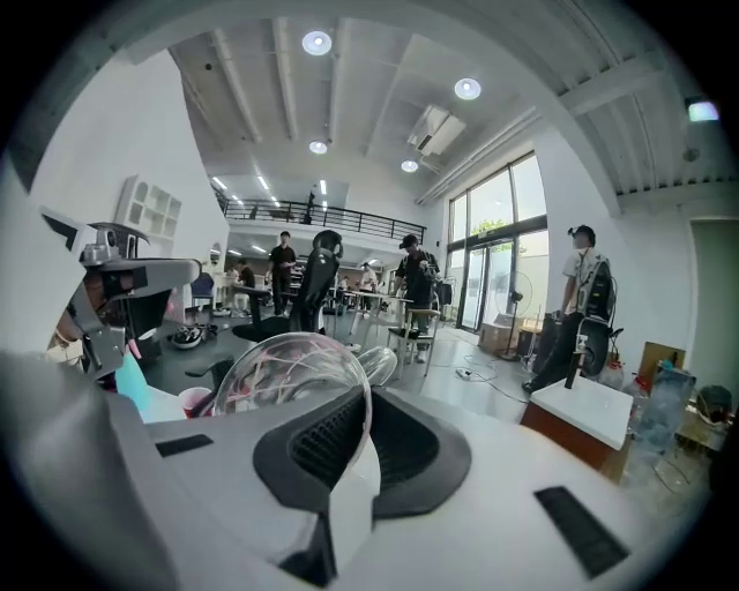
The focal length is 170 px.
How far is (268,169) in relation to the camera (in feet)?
16.97

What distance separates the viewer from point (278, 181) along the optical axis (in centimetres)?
553.0

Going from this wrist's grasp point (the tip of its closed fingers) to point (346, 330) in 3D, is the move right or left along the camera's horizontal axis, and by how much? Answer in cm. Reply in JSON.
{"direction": "left", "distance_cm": 44.0}

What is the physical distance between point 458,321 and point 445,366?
358.4cm

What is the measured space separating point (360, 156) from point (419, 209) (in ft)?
10.87

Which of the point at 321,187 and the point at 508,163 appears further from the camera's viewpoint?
the point at 321,187

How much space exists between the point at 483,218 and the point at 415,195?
3.40 meters

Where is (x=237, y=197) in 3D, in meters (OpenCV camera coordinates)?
(-5.362, -4.142, 5.348)

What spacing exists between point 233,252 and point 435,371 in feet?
27.13

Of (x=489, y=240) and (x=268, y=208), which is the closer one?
(x=489, y=240)

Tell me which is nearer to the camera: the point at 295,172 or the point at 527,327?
the point at 527,327

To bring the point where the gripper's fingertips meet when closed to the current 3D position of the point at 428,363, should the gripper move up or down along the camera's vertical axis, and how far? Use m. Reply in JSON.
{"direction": "down", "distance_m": 0.623}

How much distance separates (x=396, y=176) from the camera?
6321mm

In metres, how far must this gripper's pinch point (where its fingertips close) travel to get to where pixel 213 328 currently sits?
2.74

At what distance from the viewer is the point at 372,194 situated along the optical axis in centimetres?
631.0

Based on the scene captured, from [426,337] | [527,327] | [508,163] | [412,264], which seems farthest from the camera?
[508,163]

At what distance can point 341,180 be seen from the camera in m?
5.96

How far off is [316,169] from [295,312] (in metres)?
7.16

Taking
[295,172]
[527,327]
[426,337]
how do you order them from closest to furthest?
[426,337] → [527,327] → [295,172]

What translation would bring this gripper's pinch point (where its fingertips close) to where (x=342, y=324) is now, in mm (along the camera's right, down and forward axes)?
(-594, 455, 3502)

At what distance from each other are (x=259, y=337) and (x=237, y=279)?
3661 mm

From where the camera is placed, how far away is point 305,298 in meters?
1.02

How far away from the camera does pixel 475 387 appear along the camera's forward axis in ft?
5.20

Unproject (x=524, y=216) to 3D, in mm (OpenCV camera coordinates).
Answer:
(3621, -1992, 3048)

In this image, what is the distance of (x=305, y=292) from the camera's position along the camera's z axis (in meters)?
1.00

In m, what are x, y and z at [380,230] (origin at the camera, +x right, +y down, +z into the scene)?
(0.381, -2.807, 6.595)

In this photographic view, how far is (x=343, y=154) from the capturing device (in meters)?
5.68
